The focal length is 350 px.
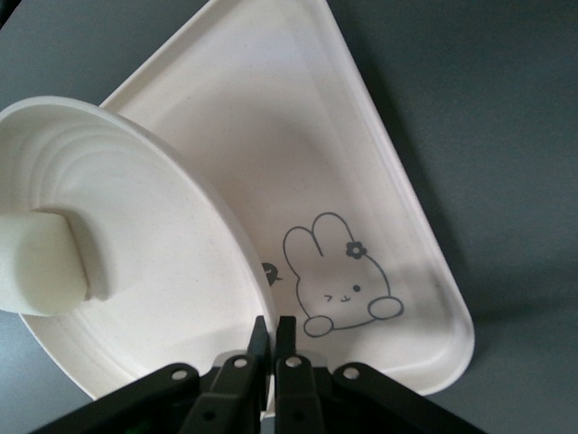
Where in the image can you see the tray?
(379, 181)

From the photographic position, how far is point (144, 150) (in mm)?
159

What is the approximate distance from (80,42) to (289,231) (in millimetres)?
204

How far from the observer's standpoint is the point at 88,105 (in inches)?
5.68

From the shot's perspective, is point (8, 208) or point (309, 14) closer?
point (309, 14)

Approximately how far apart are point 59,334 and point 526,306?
26.3cm

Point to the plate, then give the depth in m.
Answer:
(172, 299), 0.190 m

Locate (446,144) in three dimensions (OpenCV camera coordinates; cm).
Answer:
(6.8, -3.3, 15.3)

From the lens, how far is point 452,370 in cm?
16.4

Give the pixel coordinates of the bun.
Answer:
(41, 262)

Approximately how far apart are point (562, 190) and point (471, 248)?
0.041 m

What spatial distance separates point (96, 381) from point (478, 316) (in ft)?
0.725

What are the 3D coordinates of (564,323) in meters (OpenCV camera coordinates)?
(0.116, 0.045, 0.147)

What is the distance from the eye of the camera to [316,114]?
0.172 m

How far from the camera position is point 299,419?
0.084 meters

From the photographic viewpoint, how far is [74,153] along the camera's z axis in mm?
175

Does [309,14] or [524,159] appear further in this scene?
[309,14]

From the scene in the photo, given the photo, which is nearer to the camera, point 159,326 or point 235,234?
point 235,234

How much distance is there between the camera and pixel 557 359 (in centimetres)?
15.0

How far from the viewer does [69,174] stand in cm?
18.6
